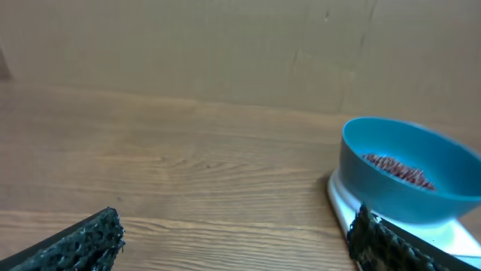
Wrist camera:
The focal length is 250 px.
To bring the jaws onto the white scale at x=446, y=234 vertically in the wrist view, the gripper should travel 16.4 centimetres down.
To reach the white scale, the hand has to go right.
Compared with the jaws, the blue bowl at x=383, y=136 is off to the right.
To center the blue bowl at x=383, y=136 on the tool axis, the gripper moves 21.8 centimetres right and 9.2 centimetres down.
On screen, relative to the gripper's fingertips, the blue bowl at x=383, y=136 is higher.
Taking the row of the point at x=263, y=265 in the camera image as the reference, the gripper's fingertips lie above it.
